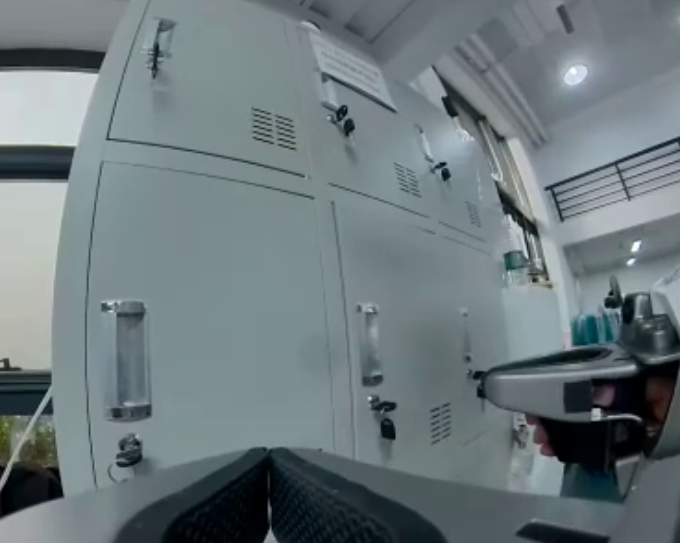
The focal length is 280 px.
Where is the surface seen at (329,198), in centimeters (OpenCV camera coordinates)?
(-1.2, -10.2, 39.5)

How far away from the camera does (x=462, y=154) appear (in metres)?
0.845

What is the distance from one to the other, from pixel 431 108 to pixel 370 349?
76.3 cm

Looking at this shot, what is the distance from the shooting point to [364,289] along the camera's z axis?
391mm

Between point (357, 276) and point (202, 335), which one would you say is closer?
point (202, 335)

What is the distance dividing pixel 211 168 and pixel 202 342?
0.195 m

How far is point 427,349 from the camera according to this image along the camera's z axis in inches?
17.92

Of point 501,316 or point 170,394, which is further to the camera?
point 501,316

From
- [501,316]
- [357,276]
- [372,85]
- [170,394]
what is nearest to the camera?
[170,394]

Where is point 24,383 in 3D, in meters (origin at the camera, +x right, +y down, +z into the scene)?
(-0.912, 0.307, 0.444)

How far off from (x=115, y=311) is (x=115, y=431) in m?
0.107

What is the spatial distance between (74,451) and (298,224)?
0.336 m

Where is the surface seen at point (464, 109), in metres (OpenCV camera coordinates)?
(2.081, -2.593, 4.338)

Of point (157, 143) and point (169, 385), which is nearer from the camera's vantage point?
point (169, 385)

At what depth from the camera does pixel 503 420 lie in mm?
628

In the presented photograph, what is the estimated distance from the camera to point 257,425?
0.243m

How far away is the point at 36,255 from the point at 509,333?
1.537m

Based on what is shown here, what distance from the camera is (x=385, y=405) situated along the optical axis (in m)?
0.353

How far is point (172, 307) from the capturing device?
222 mm

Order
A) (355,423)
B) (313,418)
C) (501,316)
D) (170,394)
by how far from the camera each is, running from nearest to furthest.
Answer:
(170,394) < (313,418) < (355,423) < (501,316)

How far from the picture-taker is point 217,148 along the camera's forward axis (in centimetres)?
30.1

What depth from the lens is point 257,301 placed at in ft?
0.921

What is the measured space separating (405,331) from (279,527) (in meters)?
0.371
